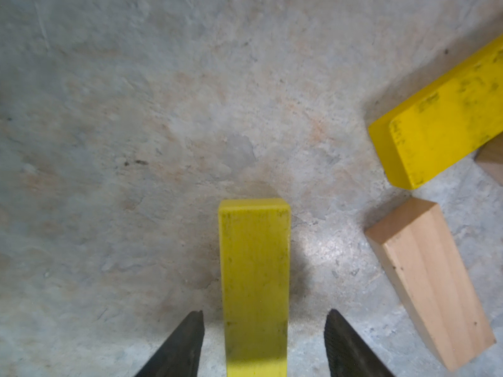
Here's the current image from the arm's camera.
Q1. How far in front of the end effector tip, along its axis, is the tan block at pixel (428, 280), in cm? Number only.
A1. 0.8

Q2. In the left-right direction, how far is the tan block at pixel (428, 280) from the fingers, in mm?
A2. right: 75

